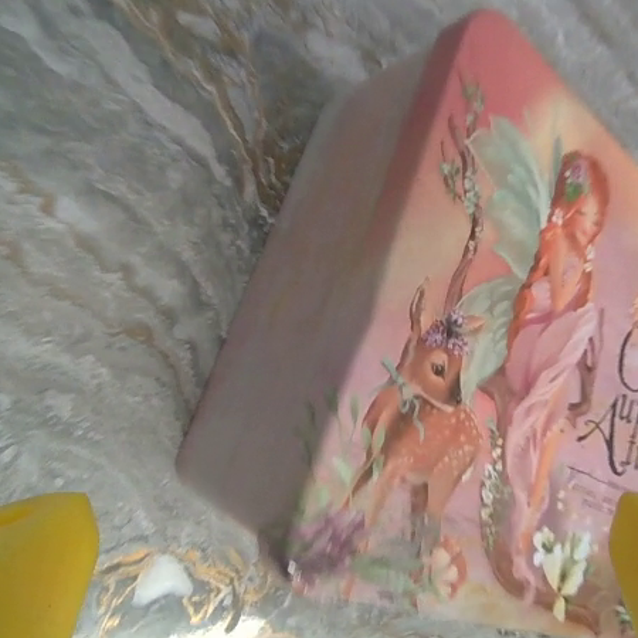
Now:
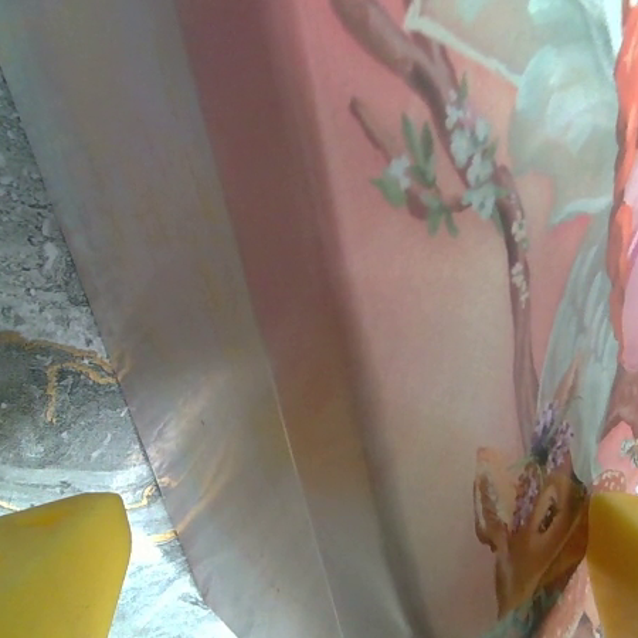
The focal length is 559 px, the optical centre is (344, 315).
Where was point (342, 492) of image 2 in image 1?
out of view
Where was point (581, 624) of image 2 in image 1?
out of view
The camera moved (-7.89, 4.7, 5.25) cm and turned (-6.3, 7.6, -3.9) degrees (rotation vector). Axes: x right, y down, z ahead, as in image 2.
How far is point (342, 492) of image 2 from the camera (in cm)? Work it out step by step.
Same point in image 1: out of view, so can't triangulate
Depth ≈ 6.3 cm
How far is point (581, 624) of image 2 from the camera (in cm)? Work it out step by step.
Same point in image 1: out of view, so can't triangulate
Depth ≈ 9.7 cm
